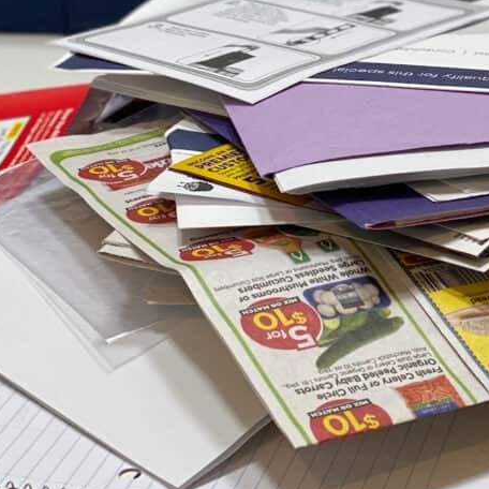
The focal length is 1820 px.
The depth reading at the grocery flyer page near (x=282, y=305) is 70.2 centimeters.
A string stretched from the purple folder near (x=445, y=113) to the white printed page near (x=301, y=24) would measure 14.1 centimeters.
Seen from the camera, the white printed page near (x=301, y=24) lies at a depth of 88.2 centimeters.
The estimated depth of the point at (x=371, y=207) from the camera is 71.0 centimeters.
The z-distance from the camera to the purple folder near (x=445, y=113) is 76.3 centimeters.
